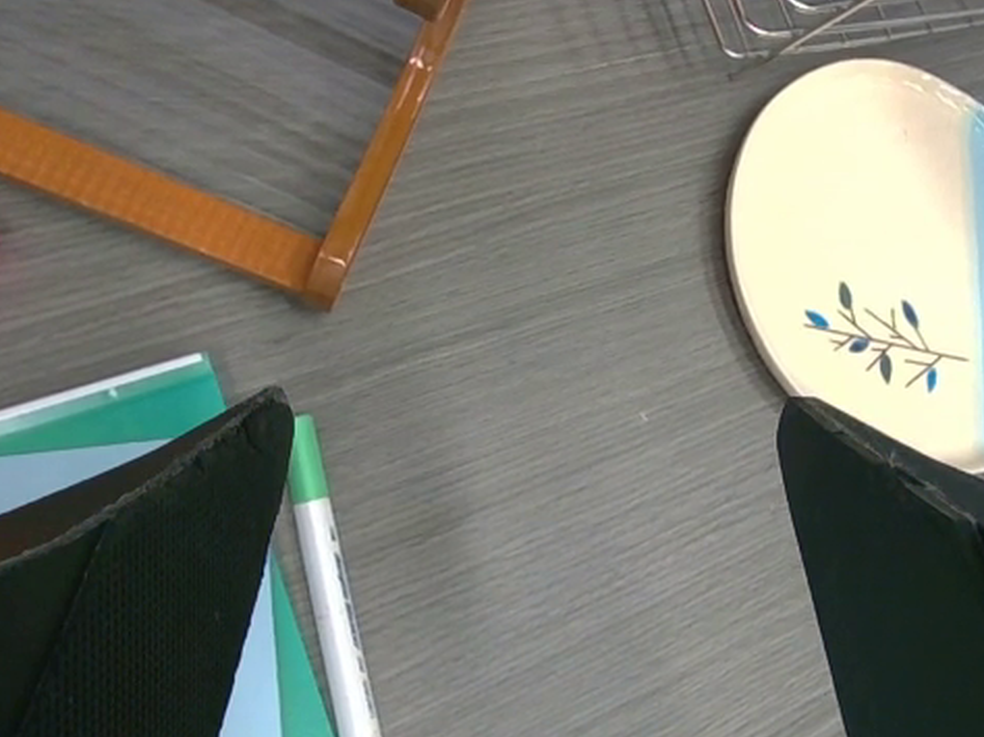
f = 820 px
Question: is the plate located at column 906, row 268 left of the jaws
Answer: No.

Question: Still short of the green marker located at column 324, row 574 after the jaws advance 1 cm straight ahead?
Answer: Yes.

Question: Left or right of the claw is the green marker located at column 324, row 574?
Answer: left

Question: The plate located at column 906, row 268 — how far ahead of the fingertips along the approach axis? I need it in centimeters.
Answer: 18.3

